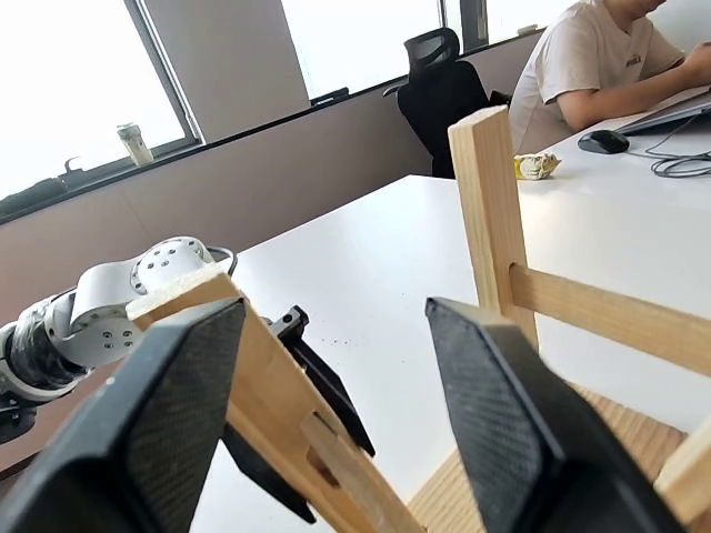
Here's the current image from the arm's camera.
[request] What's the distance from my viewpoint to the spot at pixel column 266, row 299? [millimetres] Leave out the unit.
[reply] 570
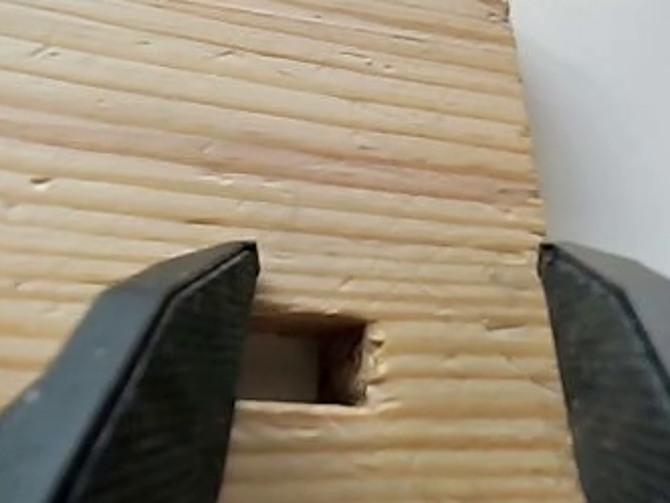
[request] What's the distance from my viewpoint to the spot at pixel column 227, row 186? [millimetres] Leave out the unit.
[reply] 114
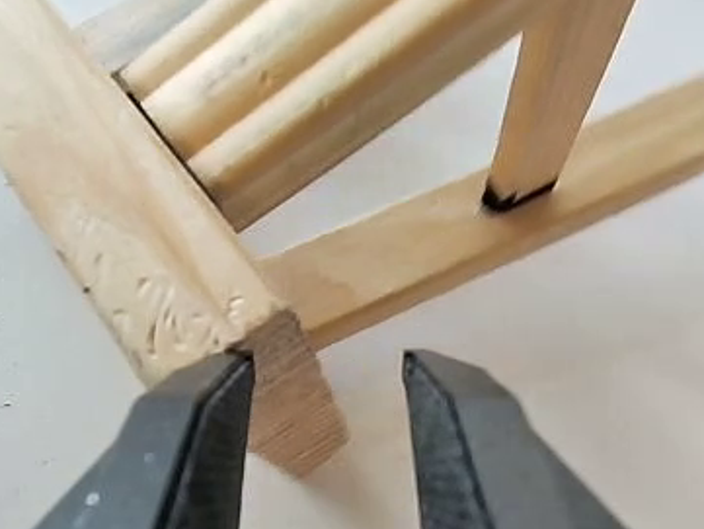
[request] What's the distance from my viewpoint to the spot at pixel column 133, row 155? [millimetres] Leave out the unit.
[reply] 107
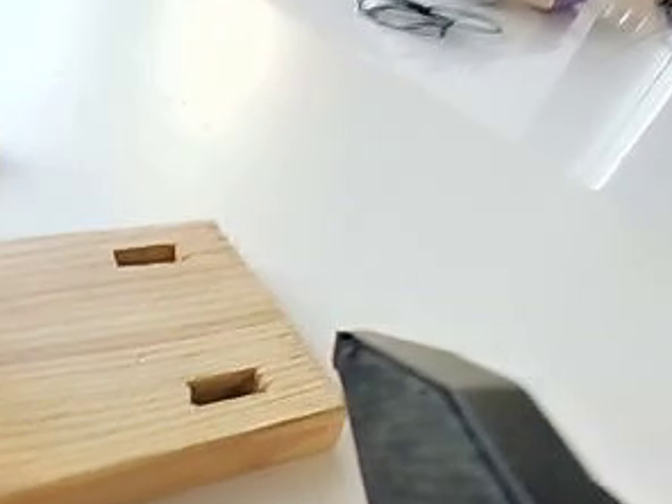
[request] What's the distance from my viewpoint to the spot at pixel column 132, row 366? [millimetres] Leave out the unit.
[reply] 237
